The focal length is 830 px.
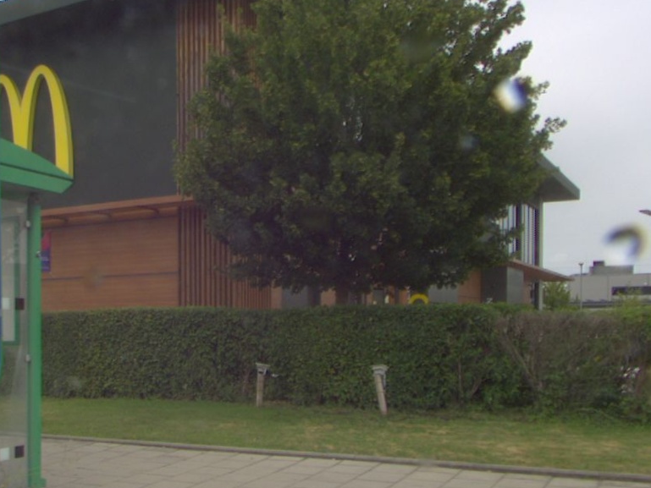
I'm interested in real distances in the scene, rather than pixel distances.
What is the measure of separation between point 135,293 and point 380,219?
434 inches

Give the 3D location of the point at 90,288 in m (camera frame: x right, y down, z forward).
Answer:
(-6.01, 1.05, 20.75)

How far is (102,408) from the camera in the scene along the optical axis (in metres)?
11.3

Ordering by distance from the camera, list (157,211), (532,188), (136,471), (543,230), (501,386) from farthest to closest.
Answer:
(543,230), (157,211), (532,188), (501,386), (136,471)

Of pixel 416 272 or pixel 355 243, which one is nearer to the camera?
pixel 355 243

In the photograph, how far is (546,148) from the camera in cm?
1281

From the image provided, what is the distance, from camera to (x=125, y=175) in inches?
809

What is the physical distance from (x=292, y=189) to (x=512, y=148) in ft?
9.74

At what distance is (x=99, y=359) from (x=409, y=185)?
223 inches

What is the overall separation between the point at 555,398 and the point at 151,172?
12531 mm

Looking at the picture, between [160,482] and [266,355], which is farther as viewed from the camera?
[266,355]

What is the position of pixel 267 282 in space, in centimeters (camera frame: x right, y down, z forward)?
(-90, 56, 1296)

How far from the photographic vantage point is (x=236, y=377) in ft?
40.4

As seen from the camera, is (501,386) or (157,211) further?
(157,211)

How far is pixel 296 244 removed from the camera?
36.9ft

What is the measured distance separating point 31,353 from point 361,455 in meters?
3.38

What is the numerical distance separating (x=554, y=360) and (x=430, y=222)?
85.2 inches

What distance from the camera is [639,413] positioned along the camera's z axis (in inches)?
400

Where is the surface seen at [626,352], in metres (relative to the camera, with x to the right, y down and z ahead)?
(3.40, 1.23, 10.28)

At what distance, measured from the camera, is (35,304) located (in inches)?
223

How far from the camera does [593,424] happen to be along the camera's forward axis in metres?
10.2

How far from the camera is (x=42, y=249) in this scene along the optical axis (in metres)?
5.72

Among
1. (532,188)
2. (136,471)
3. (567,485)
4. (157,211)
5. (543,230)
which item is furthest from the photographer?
(543,230)
